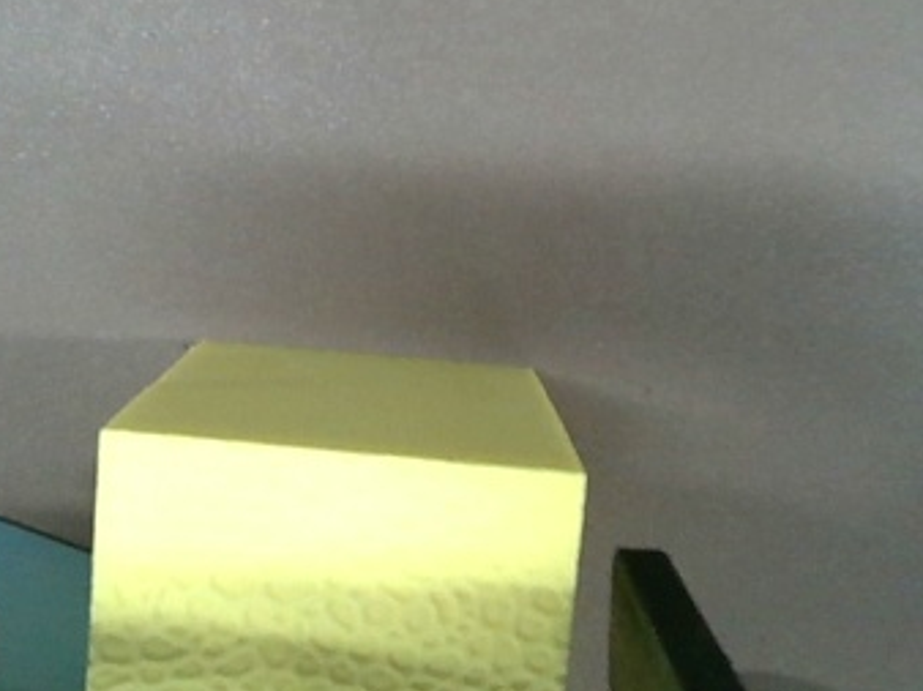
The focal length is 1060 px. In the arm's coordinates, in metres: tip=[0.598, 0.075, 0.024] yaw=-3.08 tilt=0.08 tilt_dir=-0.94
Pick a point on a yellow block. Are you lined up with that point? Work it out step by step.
Yellow block: at (337, 558)
Spot straight below the gripper: (299, 616)
Gap right in the image: about 0.009 m
Gap up in the image: about 0.021 m
Image right, in the arm's axes = (cos(yaw), sin(yaw)) = (cos(-3.08), sin(-3.08)) = (-0.998, -0.062)
Image up, in the arm's axes = (-sin(yaw), cos(yaw)) = (0.062, -0.998)
Move = gap right * image right + gap up * image up = 0.009 * (-0.998, -0.062) + 0.021 * (0.062, -0.998) = (-0.008, -0.022) m
New position = tip + move = (0.598, 0.075) + (-0.008, -0.022) = (0.590, 0.053) m
Distance to move = sqrt((-0.008)^2 + (-0.022)^2) = 0.023 m
Lined up (within 0.02 m)? 0.023 >= 0.02, so no
